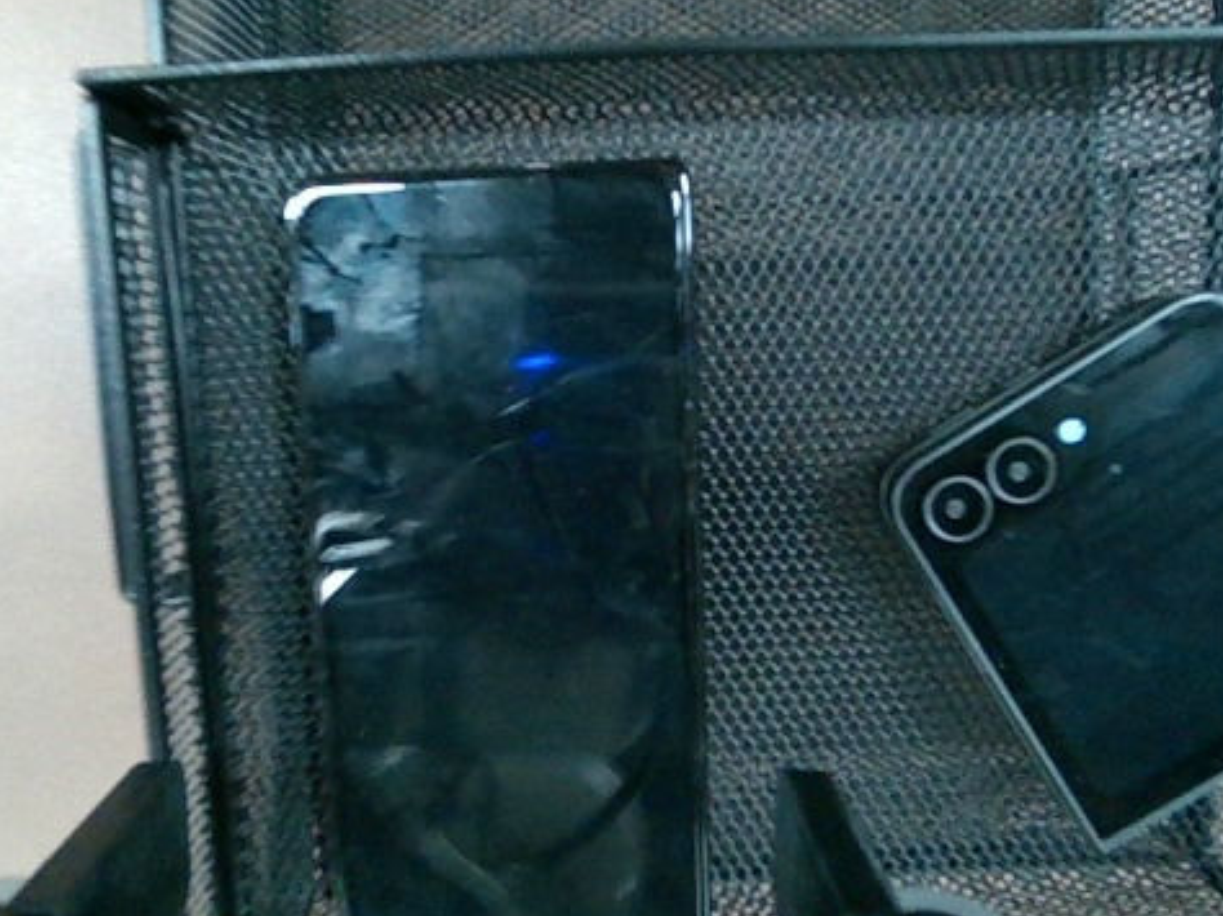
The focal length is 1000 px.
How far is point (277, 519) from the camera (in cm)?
21.8
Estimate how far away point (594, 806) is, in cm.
19.6
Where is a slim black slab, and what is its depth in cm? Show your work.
Position in the image: (501, 584)
Endpoints: (313, 588), (692, 575)
Size in pixels = √((692 - 313)² + (588 - 575)²) = 379 px
True size ≈ 7.2 cm
Depth = focal length × true size / size in pixels = 1000 × 7.2 / 379 = 19.0 cm
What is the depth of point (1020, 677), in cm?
18.4
